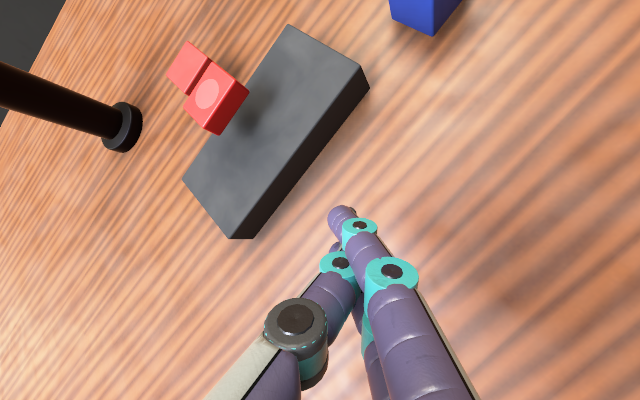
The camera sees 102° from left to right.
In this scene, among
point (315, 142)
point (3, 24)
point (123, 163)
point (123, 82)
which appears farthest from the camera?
point (3, 24)

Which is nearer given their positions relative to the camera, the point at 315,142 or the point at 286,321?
the point at 286,321

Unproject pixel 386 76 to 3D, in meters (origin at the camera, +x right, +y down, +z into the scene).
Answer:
(0.058, -0.107, 0.224)

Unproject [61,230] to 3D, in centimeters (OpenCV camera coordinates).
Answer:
(-40.5, 4.8, 40.5)

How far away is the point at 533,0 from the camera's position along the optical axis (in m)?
0.187

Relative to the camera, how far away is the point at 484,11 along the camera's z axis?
0.199 m

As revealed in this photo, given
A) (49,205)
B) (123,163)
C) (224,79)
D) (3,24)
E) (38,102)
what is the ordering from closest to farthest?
1. (224,79)
2. (38,102)
3. (123,163)
4. (49,205)
5. (3,24)

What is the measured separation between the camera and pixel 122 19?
0.417 meters

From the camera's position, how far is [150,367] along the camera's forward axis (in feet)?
0.949

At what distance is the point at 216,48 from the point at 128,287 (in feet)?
1.036

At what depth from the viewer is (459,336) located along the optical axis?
0.177m

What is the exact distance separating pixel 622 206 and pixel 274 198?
0.235 meters

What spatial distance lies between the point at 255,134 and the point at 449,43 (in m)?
0.175

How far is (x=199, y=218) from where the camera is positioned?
290mm

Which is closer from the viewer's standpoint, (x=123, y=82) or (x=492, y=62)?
(x=492, y=62)

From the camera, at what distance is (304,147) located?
0.215 metres

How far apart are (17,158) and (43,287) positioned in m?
0.291

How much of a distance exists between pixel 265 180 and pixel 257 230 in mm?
58

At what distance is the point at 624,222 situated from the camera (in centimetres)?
15.2

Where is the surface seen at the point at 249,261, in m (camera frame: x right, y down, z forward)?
(-0.070, 0.061, 0.255)

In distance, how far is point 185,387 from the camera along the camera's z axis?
26.6 centimetres

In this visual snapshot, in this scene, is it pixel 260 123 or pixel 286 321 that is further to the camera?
pixel 260 123

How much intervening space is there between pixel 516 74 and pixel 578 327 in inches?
6.66
